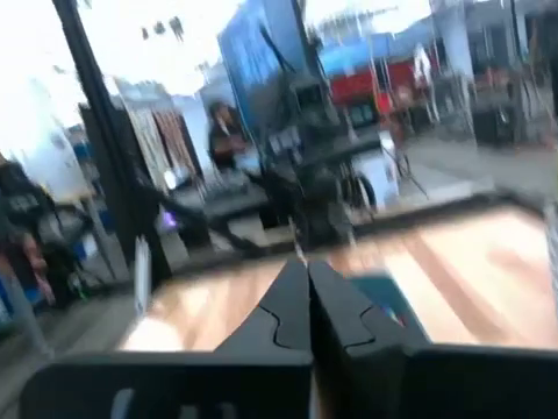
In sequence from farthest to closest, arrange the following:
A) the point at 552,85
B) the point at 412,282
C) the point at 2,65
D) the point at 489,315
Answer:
the point at 552,85 → the point at 2,65 → the point at 412,282 → the point at 489,315

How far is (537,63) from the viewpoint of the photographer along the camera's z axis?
435.8cm

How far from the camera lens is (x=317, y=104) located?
2.001 feet

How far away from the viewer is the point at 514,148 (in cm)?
443.0

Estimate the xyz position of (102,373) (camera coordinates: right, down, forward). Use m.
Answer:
(-0.016, 0.015, 0.034)

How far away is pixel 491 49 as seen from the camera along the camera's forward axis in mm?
4520

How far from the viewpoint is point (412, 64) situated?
4873mm

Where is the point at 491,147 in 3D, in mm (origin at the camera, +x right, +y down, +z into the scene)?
(2614, -768, 4742)

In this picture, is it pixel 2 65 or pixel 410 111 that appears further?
pixel 410 111

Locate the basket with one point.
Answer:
(370, 289)

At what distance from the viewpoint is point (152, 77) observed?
4.050 m

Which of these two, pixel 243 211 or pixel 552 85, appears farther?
pixel 552 85

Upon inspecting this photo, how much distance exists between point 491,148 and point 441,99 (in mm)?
864

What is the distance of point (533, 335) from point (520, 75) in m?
5.077

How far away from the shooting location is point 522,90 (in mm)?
4481

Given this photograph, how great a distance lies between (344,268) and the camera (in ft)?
2.211

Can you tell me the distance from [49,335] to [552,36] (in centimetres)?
564.5

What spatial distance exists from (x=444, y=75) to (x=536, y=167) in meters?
1.786
